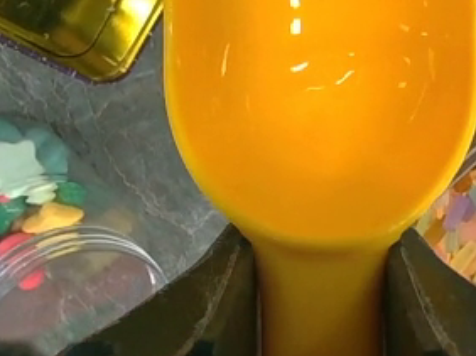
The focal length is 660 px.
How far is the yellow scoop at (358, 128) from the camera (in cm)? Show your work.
True size: about 5.4 cm
Opposite edges: (173, 128), (471, 128)
Size in pixels = 471 - 173 = 298 px
Depth = focal length * true size / size in pixels = 660 * 5.4 / 298 = 12.0 cm
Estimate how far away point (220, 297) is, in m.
0.094
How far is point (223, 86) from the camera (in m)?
0.121
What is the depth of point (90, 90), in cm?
30.7
